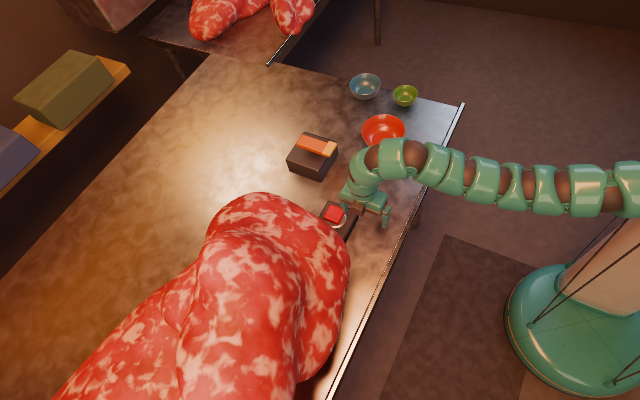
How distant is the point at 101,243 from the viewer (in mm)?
1265

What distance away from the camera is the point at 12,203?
7.098 ft

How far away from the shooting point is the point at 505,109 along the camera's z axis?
2.406 m

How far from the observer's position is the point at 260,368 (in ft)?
2.132

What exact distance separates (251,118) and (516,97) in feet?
6.230

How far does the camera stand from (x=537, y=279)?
1641 millimetres

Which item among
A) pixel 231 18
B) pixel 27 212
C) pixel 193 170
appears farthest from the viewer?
pixel 27 212

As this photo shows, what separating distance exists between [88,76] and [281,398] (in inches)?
65.27

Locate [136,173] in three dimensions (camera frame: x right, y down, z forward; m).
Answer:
(-0.709, -0.102, 1.410)

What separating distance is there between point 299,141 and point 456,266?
118.1 cm

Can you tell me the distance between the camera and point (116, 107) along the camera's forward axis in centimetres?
253.7

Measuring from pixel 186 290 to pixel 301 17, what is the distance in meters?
1.390

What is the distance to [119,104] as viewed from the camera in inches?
100.38

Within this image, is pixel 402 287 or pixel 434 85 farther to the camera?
pixel 434 85

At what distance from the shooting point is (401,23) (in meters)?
3.023

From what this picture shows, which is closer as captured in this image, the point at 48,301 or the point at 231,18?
the point at 48,301

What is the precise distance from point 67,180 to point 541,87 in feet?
10.560

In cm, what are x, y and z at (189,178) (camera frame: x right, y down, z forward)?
(-48.6, -8.0, 135.8)

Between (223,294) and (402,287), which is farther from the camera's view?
(402,287)

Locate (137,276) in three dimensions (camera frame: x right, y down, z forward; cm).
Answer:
(-58.9, 24.7, 117.8)

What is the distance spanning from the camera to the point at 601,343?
1473 millimetres

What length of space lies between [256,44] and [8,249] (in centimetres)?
197.6

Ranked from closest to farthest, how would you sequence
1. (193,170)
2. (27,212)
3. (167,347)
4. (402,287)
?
1. (167,347)
2. (193,170)
3. (402,287)
4. (27,212)
